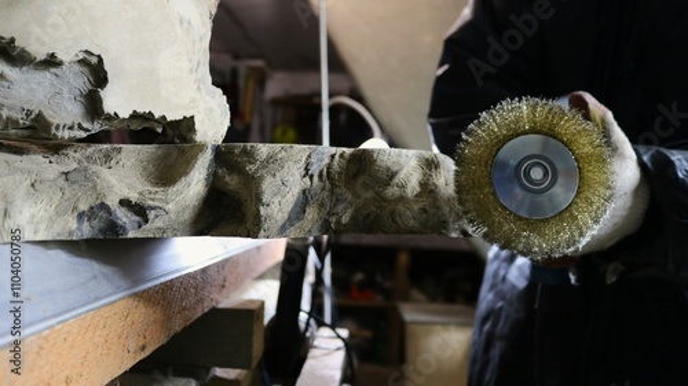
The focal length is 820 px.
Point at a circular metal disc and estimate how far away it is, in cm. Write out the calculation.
Pixel: (535, 176)
Endpoints: (496, 157), (574, 195)
Span in the image = sqrt((574 - 496)**2 + (195 - 157)**2) = 87 px
Real span ~ 6.8 cm
Distance = focal length * real span / span in the image = 820 * 6.8 / 87 = 64.1 cm
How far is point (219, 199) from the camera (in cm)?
66.6
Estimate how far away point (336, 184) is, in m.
0.657
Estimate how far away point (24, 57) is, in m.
0.586
